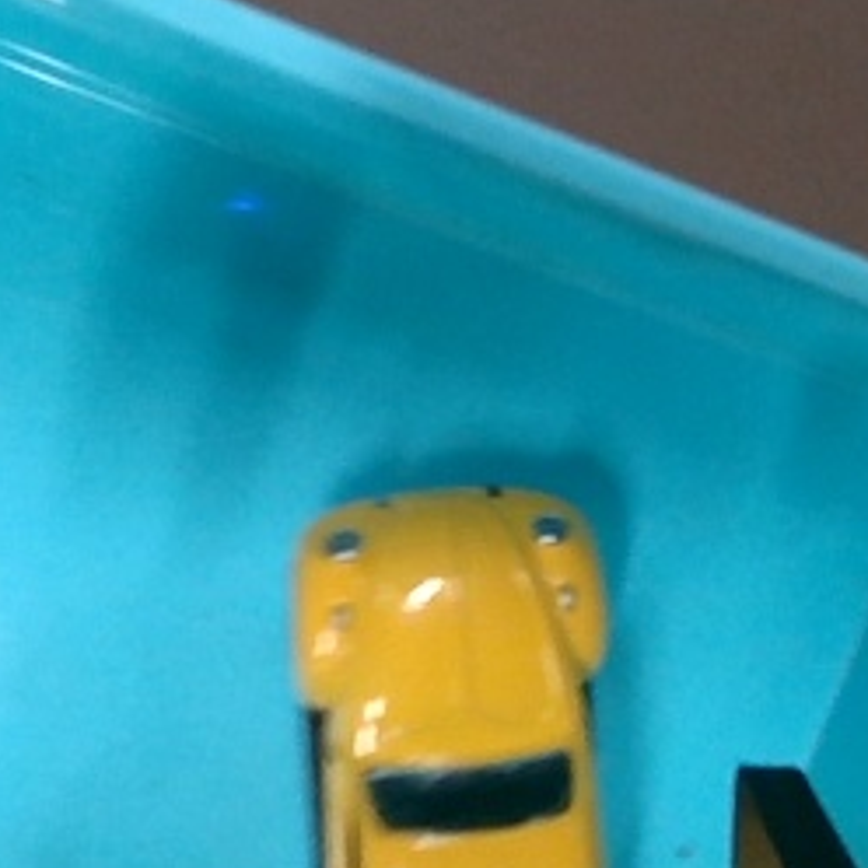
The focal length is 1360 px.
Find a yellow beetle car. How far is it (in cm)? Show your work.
Location: (456, 803)
Edges: (316, 815), (595, 810)
Apparent span = √((595 − 316)² + (815 − 810)²) = 279 px
Actual span ≈ 4.3 cm
Depth = focal length × actual span / apparent span = 1360 × 4.3 / 279 = 21.0 cm
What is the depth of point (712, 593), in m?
0.236
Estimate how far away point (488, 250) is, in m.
0.224
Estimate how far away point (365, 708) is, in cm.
20.4
